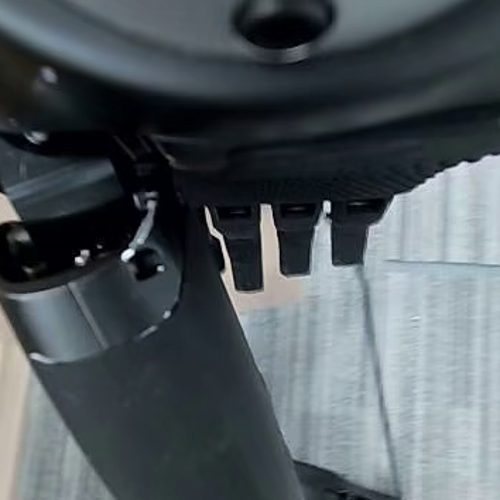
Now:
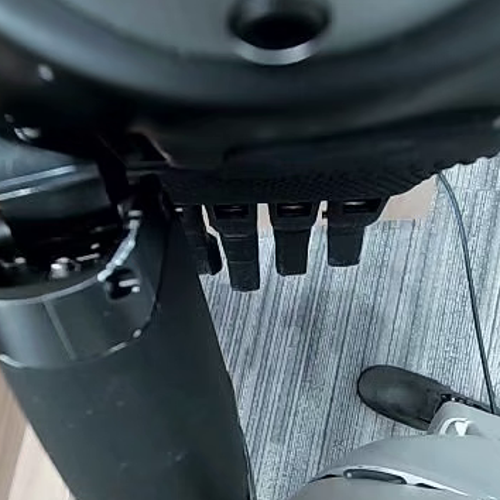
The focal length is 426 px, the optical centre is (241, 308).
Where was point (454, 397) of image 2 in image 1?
[351, 496]
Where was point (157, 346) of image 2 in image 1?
on the gripper
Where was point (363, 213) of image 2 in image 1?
on the gripper
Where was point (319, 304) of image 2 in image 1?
hidden
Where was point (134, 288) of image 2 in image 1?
moved
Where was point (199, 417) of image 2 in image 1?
on the gripper
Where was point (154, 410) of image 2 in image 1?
on the gripper
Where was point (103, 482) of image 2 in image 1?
on the gripper
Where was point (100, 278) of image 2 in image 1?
moved
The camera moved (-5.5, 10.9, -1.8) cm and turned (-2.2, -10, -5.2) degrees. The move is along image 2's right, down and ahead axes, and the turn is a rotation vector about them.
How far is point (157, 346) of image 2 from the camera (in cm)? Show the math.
In image 1: it moves with the camera, so can't triangulate
Estimated depth ≈ 6.6 cm
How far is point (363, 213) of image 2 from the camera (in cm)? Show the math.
In image 1: it moves with the camera, so can't triangulate
Estimated depth ≈ 11.7 cm
